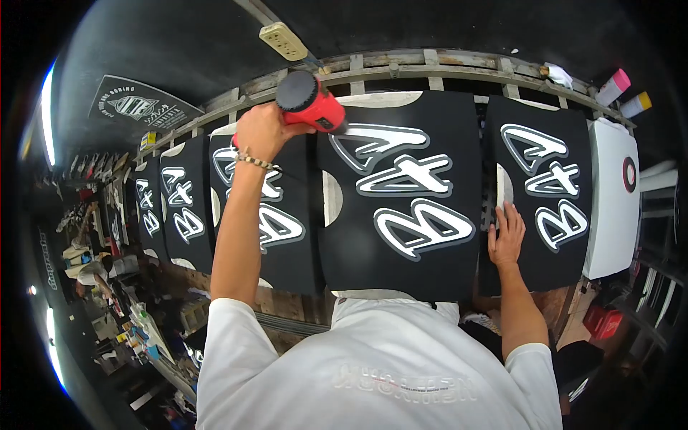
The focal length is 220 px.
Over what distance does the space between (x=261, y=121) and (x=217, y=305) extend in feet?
0.944

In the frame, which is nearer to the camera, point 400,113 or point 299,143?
point 400,113

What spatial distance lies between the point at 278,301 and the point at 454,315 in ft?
4.492

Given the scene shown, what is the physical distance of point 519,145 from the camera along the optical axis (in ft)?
1.442

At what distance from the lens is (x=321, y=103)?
12.27 inches

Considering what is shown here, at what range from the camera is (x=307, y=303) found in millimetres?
1492

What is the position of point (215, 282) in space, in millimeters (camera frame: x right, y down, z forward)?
(-231, 110, 296)

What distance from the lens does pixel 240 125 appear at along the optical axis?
0.310 m

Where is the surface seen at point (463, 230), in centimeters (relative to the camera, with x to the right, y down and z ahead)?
(27.0, 3.8, 51.0)

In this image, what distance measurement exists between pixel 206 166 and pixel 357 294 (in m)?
0.686

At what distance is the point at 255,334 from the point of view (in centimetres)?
26.4

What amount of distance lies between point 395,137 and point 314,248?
368 millimetres

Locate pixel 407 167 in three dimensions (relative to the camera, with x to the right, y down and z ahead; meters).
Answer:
(0.124, -0.118, 0.519)

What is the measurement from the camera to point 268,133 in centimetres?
30.5

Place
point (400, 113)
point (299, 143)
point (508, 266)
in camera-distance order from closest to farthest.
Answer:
point (508, 266) < point (400, 113) < point (299, 143)

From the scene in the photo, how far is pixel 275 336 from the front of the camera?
1633 mm

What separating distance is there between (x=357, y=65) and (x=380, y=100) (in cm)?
14.7

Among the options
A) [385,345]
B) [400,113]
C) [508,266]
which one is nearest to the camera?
[385,345]

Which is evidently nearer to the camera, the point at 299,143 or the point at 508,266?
the point at 508,266

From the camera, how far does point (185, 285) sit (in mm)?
2004

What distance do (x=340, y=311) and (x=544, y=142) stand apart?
75.1 centimetres

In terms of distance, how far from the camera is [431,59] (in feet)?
1.554
